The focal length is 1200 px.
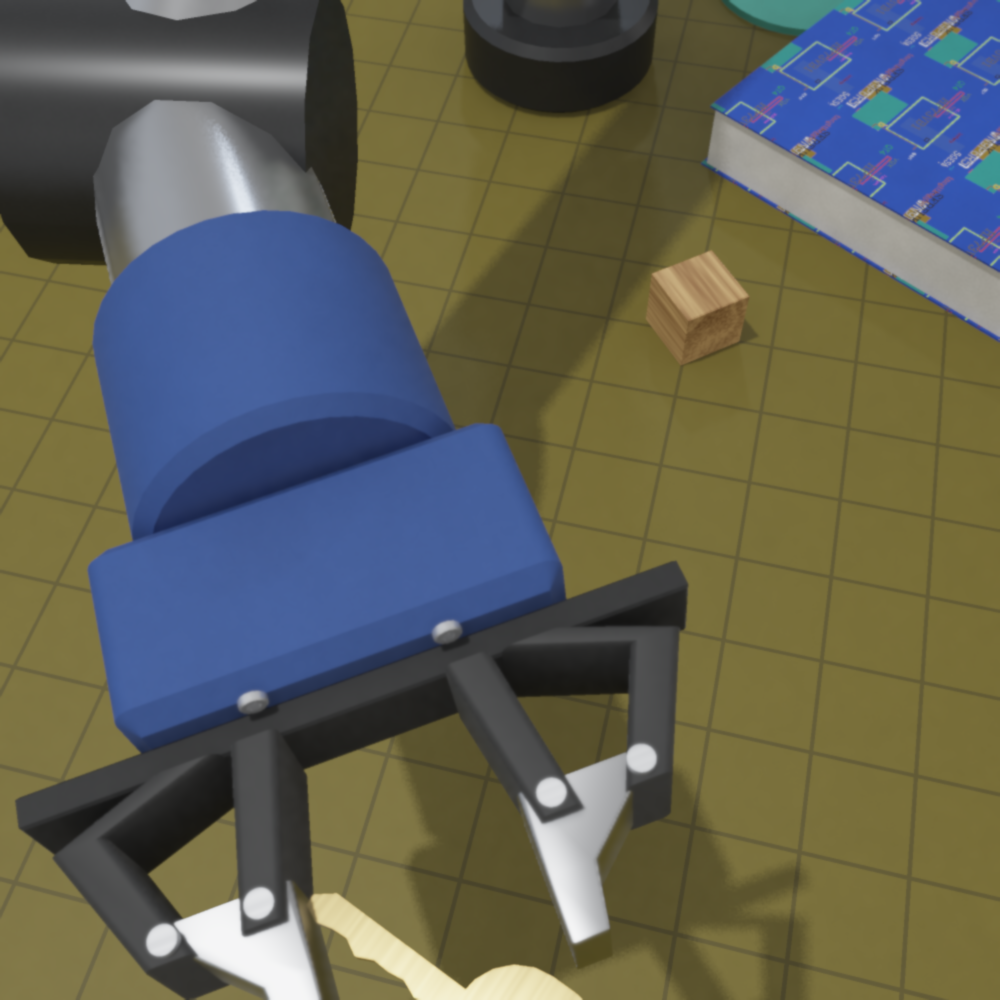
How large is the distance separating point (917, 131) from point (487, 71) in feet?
0.628

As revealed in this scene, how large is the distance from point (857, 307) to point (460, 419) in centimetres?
17.0

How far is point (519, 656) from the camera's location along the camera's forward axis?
204 mm

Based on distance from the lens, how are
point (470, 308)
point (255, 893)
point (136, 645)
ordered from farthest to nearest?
point (470, 308) → point (136, 645) → point (255, 893)

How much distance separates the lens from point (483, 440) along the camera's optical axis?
0.219 meters

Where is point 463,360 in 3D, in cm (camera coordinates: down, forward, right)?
(-5.5, 47.9, -1.4)

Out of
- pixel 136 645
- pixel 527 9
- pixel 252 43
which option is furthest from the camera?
pixel 527 9

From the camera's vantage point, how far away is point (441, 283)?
501 mm

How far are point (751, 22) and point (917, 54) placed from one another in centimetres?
9.6

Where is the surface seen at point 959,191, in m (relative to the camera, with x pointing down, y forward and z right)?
(-0.123, 0.480, 0.183)

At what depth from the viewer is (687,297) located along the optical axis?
1.505 ft

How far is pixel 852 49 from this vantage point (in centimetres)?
52.9

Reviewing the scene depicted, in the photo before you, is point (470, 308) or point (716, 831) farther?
point (470, 308)

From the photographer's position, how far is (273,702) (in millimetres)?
203

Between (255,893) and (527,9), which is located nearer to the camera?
(255,893)

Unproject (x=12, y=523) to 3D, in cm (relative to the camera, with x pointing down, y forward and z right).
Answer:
(0.9, 44.0, -17.8)

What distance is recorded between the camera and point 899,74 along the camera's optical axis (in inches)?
20.44

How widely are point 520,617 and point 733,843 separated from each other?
0.199 metres

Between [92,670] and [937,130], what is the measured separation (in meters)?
0.394

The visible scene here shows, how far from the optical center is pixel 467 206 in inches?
20.68

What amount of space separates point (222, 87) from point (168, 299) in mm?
68

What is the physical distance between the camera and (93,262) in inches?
12.03
